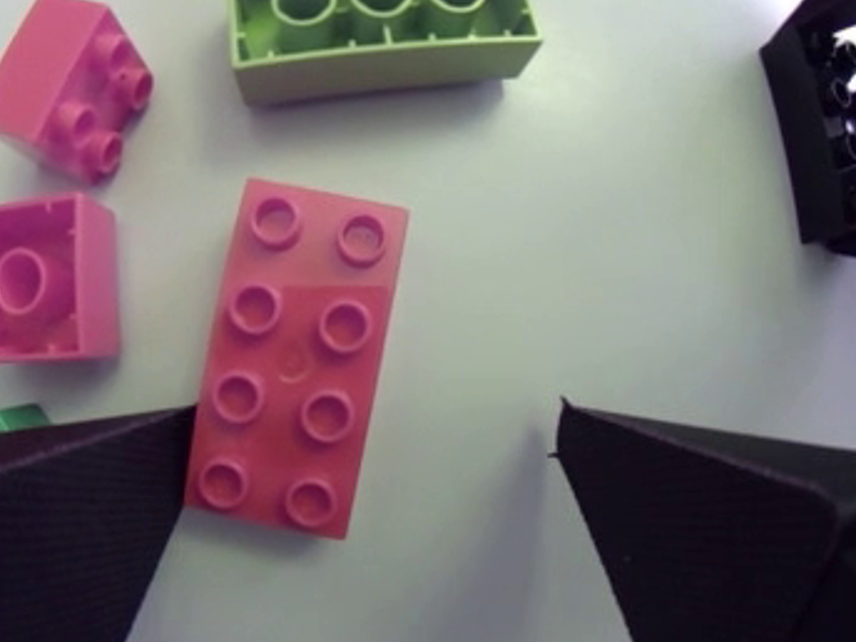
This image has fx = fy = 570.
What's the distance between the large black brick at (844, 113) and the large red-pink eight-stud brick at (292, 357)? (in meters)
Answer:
0.157
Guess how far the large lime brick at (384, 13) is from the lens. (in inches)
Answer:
4.1
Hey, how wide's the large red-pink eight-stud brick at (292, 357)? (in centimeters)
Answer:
3.0
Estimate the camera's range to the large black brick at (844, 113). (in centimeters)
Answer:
11.3
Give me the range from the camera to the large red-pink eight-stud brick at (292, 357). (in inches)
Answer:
3.8
